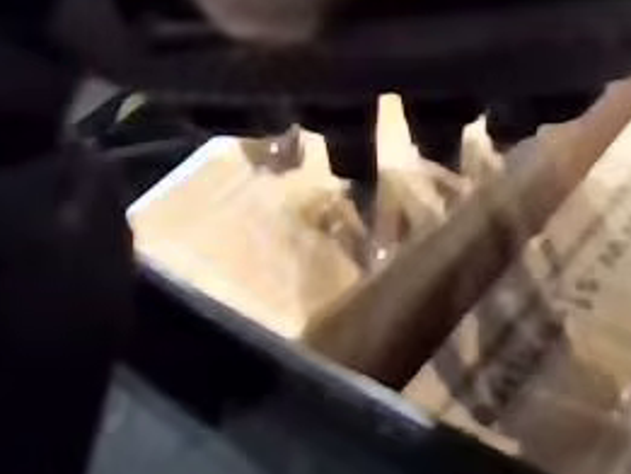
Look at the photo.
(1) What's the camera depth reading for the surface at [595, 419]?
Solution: Approximately 12.4 centimetres.
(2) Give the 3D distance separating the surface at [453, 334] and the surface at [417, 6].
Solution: 9.3 centimetres or so.
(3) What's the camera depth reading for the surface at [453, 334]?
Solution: Close to 14.3 centimetres.
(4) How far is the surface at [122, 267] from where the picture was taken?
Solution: Looks like 7.2 centimetres.
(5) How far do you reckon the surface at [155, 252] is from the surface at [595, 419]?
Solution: Approximately 11.2 centimetres.
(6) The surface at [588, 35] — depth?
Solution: The surface at [588, 35] sits about 6.6 centimetres away.
